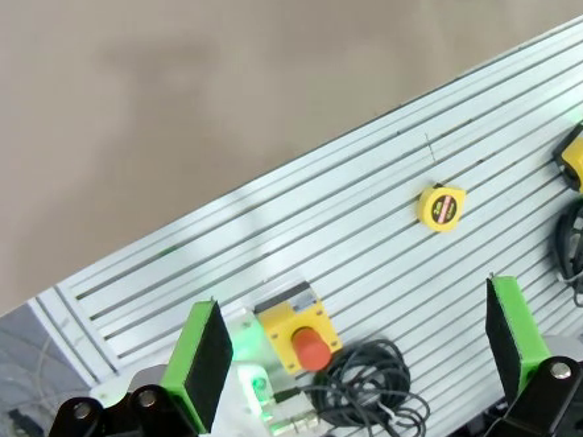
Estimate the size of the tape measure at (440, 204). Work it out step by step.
Actual size ≈ 5.8 cm
Endpoints: (435, 230), (445, 186)
Apparent size = √((445 − 435)² + (230 − 186)²) = 45 px
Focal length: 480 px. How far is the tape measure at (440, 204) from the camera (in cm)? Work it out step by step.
Distance = focal length × actual size ÷ apparent size = 480 × 5.8 ÷ 45 = 61.9 cm
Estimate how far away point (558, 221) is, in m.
0.716
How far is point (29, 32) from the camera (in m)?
0.297
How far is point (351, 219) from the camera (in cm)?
58.8
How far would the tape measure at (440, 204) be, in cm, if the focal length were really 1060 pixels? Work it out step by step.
Distance = focal length × actual size ÷ apparent size = 1060 × 5.8 ÷ 45 = 136.6 cm
